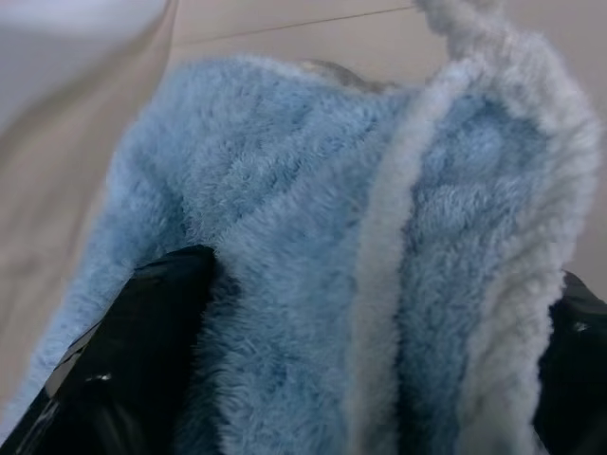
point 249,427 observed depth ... 69 mm
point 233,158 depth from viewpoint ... 96 mm
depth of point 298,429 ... 65 mm
